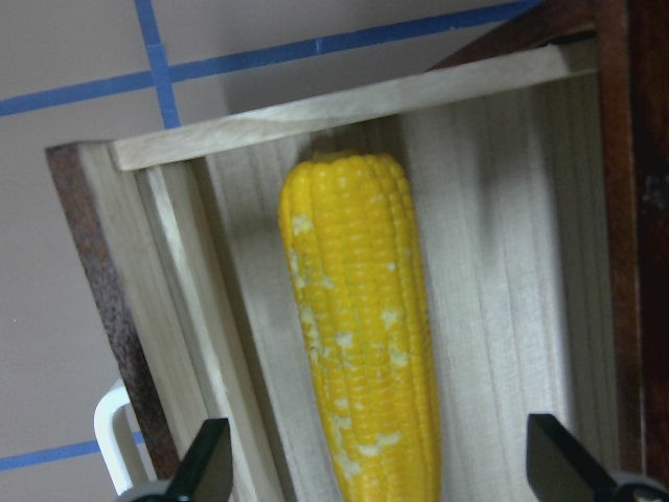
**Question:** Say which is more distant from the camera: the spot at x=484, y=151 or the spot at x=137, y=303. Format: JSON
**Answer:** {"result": "spot at x=484, y=151"}

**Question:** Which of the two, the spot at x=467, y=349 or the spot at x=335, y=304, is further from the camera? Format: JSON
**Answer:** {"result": "spot at x=467, y=349"}

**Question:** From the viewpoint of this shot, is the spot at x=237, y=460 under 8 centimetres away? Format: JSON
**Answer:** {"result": false}

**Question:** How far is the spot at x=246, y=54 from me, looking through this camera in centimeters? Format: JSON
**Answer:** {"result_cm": 30.7}

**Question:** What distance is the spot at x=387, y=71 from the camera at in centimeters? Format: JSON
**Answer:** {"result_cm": 31.5}

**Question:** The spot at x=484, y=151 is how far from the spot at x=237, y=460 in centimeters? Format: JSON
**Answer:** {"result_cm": 14.4}

